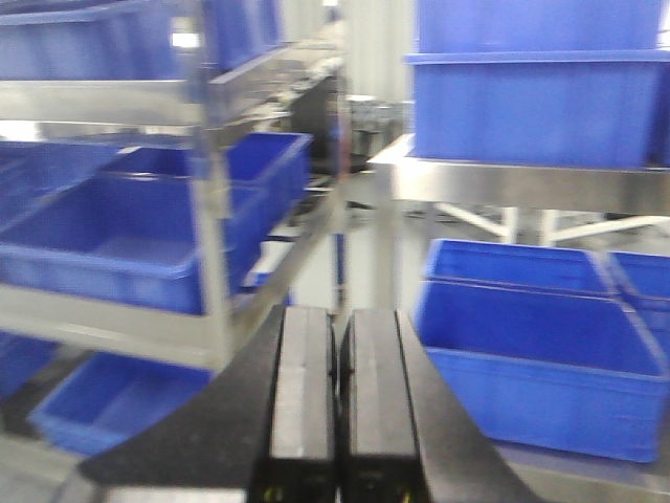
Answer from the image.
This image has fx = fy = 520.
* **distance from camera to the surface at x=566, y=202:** 71.9 centimetres
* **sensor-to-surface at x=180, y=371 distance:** 139.9 centimetres
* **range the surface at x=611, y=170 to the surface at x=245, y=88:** 59.9 centimetres
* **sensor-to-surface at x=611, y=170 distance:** 69.8 centimetres
